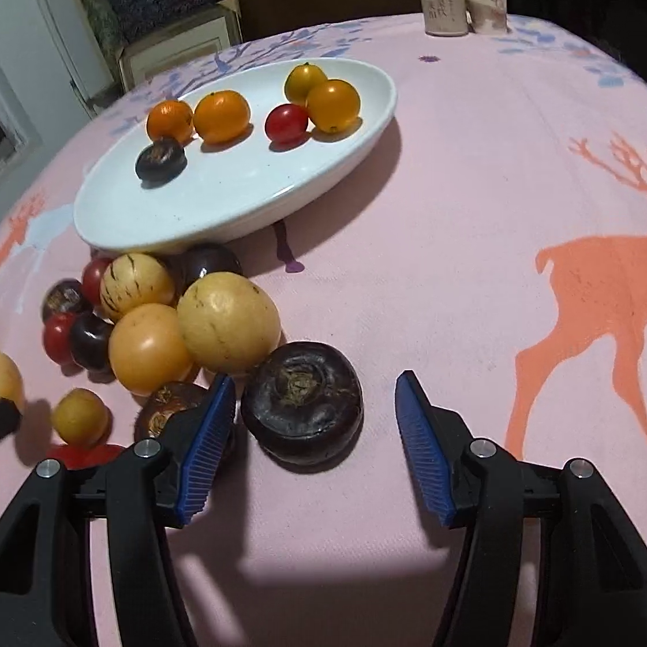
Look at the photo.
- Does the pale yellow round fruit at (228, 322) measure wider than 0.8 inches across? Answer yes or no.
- Yes
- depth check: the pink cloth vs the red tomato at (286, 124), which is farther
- The red tomato
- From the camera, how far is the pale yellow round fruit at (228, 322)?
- 4.7 inches
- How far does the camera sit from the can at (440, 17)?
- 14.5 inches
